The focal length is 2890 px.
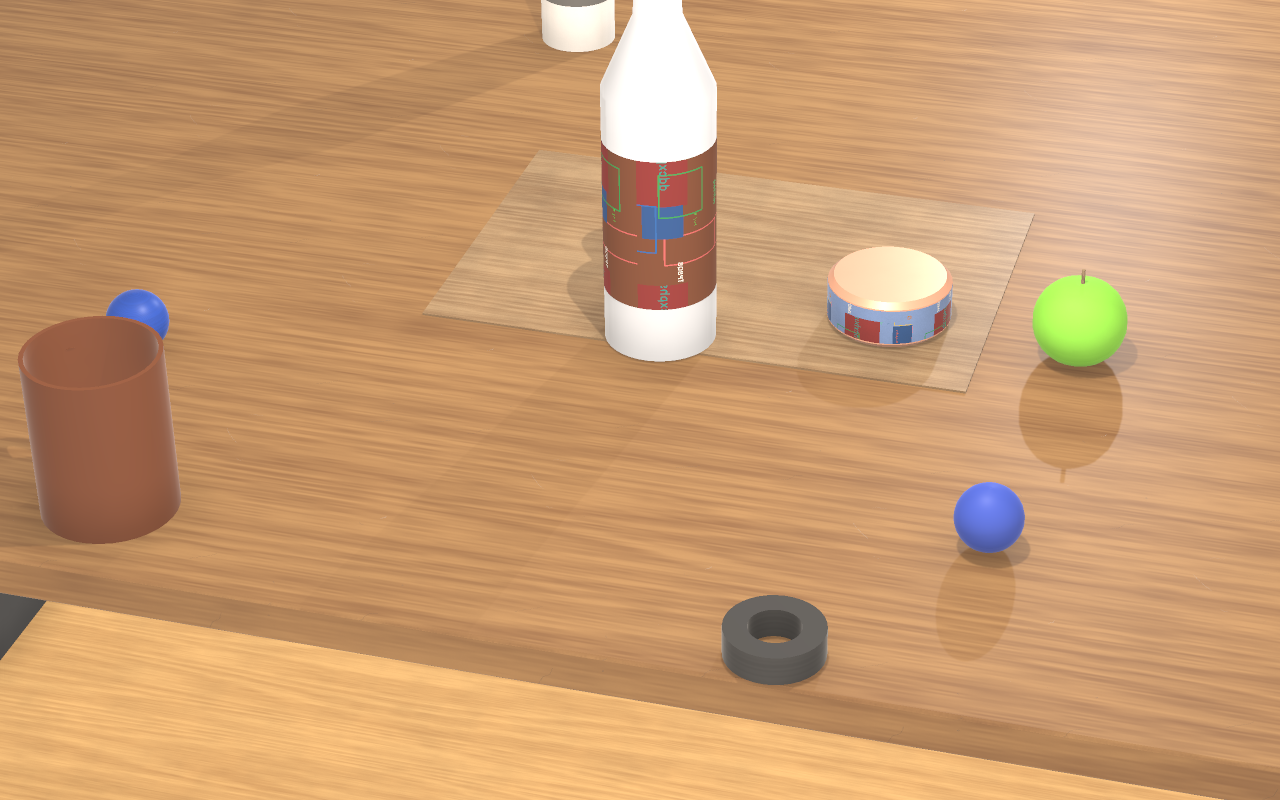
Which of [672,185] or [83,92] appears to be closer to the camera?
[672,185]

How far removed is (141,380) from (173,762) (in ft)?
3.856

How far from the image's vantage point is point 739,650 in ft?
5.382

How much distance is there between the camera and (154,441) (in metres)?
1.755

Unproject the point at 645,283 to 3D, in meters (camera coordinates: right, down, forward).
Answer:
(0.004, -0.077, 1.911)

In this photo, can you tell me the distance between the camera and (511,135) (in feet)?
7.319

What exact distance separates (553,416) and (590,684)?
26.0 cm

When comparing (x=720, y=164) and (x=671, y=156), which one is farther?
(x=720, y=164)

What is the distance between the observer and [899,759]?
2.823m

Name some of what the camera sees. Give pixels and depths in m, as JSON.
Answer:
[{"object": "mug", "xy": [100, 430], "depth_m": 1.728}]

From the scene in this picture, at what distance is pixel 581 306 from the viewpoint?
2.005 meters

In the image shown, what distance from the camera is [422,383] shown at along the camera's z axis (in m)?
1.924

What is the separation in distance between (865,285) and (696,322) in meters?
0.119

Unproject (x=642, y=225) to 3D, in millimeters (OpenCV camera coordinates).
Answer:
(2, -114, 1888)

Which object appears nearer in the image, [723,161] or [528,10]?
[723,161]

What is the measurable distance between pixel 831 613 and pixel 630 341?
1.030 ft

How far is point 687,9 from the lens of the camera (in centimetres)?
242.4

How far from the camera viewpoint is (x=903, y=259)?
78.12 inches
